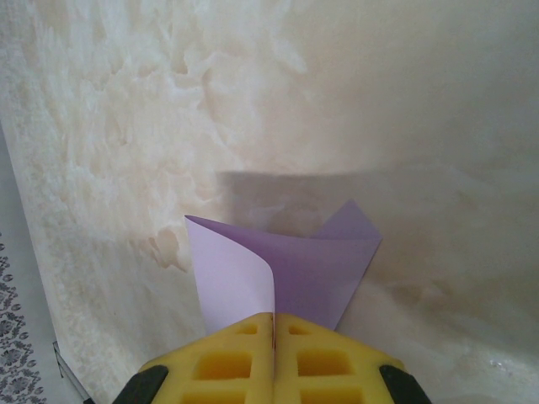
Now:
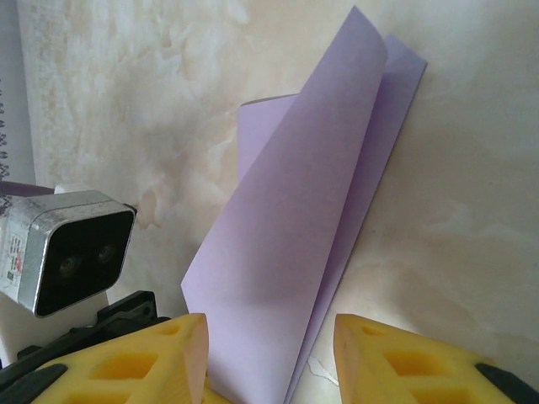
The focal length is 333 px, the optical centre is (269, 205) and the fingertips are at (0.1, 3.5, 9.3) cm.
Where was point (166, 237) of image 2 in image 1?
[193, 286]
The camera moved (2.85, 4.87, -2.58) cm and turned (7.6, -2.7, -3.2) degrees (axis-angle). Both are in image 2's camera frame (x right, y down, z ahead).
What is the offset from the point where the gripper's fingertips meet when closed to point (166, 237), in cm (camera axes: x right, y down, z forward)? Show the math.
In image 1: (193, 286)
Lens distortion: small
With the camera's turn undone = (193, 286) rotated by (-7.6, 2.7, 3.2) degrees = (201, 329)
Shift in y = 329 - 237 = 92 px
Pixels from centre = 329 - 205 = 124 px
Depth = (focal length * move down - pixels from centre * move ahead) / shift = (333 * 4.87 - 124 * (-2.58)) / 92 = (1621.71 - (-319.92)) / 92 = 1941.63 / 92 = 21.1 cm
Right of the camera = (x - centre x) * depth / focal length = (166 - 269) * 21.1 / 333 = -6.5 cm
Down from the camera = (y - centre y) * depth / focal length = (237 - 205) * 21.1 / 333 = 2.0 cm
Offset = (right, down, depth) - fingertips = (-6.5, 2.0, 21.1) - (0.1, 3.5, 9.3) = (-6.6, -1.5, 11.8) cm
Between the fingers? no
